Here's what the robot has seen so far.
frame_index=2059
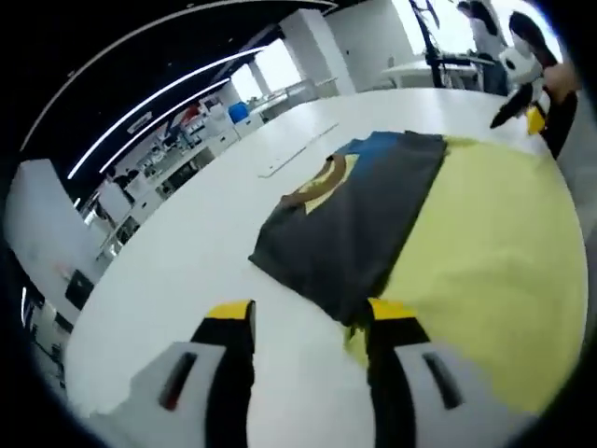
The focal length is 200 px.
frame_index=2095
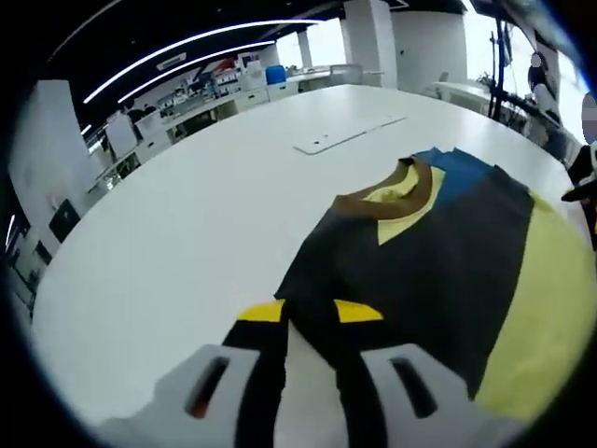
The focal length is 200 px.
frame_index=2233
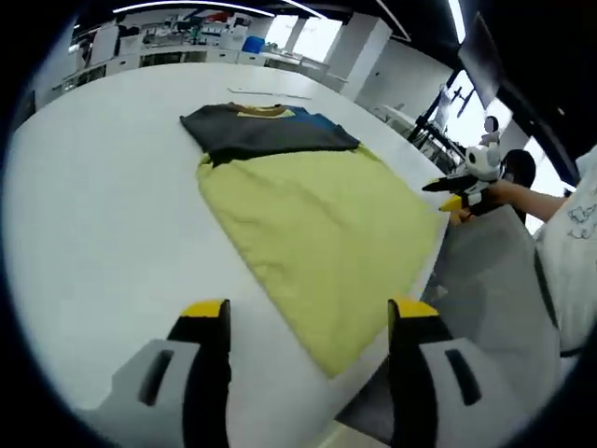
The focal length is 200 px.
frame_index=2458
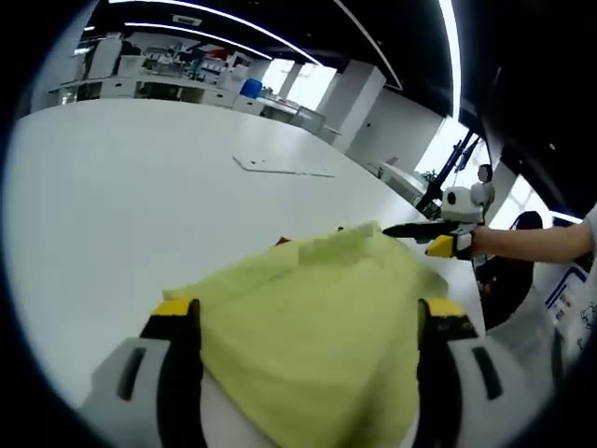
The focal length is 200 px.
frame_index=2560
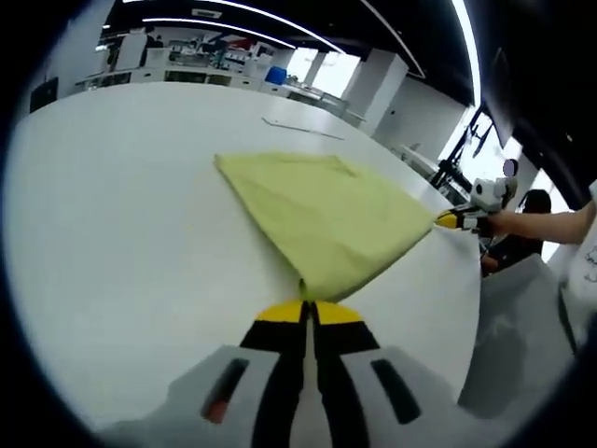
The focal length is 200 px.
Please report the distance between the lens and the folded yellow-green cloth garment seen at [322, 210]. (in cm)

21.9 centimeters.

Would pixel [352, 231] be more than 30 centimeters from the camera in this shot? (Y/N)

N.

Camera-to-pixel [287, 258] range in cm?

14.8 centimeters.

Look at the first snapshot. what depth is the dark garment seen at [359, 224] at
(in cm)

21.0 centimeters.

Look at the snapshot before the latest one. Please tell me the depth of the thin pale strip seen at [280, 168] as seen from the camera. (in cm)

40.1 centimeters.

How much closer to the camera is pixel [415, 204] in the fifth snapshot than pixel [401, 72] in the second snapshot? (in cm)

289.8 centimeters.

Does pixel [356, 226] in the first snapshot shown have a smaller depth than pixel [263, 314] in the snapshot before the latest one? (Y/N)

N.

